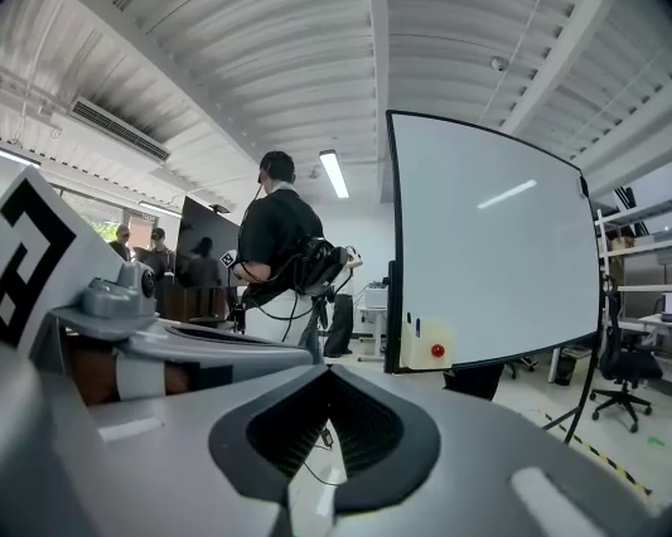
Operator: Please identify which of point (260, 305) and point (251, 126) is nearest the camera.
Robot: Point (260, 305)
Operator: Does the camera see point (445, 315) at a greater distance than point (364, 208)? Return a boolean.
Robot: False
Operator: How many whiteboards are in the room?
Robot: There is one whiteboard.
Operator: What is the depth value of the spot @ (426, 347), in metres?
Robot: 0.41 metres
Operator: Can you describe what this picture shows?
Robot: It is a wide-angle view over a grey gripper into a bright workspace, where a person in a dark top with a black pack stands with their back to the camera near a large whiteboard, with other people in the background on the left and shelves and an office chair on the right.
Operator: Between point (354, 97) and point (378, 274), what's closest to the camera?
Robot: Point (354, 97)
